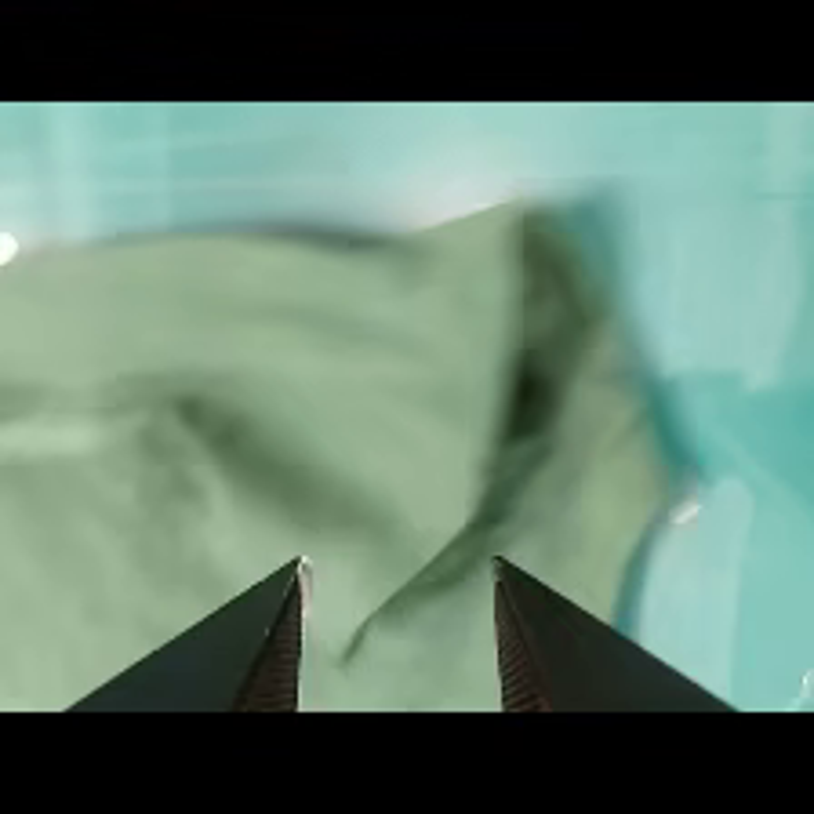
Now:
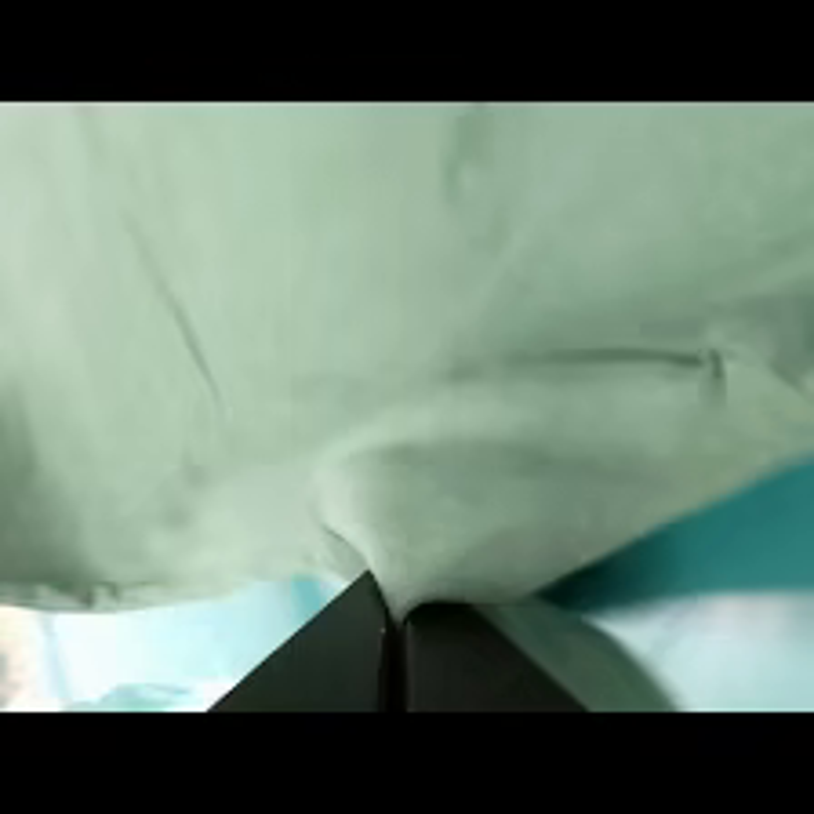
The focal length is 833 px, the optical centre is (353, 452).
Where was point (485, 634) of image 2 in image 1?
on the gripper
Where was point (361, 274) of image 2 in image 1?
out of view
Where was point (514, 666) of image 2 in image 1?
on the gripper
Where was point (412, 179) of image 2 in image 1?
out of view
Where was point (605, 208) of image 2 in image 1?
out of view
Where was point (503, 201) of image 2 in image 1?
out of view
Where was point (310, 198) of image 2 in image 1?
out of view
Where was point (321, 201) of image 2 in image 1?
out of view
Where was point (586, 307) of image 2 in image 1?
out of view
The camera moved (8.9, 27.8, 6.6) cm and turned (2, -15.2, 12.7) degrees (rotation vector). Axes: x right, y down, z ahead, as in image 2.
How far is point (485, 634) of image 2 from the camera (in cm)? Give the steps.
In image 1: it moves with the camera, so can't triangulate
Depth: about 13.1 cm
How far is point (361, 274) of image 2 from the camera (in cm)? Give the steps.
In image 1: out of view, so can't triangulate
Depth: about 24.0 cm
